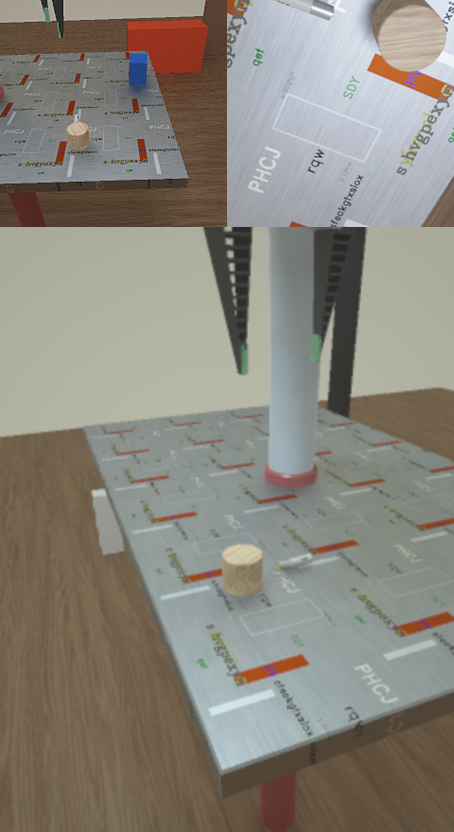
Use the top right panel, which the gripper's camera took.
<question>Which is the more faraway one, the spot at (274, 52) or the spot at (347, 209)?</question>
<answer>the spot at (347, 209)</answer>
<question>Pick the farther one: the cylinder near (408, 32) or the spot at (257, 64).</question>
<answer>the spot at (257, 64)</answer>
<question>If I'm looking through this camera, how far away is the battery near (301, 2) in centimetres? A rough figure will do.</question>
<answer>approx. 33 cm</answer>
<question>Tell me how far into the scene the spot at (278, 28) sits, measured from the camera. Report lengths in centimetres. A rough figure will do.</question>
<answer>approx. 34 cm</answer>
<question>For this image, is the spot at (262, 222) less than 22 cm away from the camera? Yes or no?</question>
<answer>no</answer>
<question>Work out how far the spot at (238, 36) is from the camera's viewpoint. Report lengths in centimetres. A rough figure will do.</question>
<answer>approx. 35 cm</answer>
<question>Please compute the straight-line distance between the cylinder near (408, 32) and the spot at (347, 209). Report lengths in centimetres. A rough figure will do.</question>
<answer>approx. 17 cm</answer>
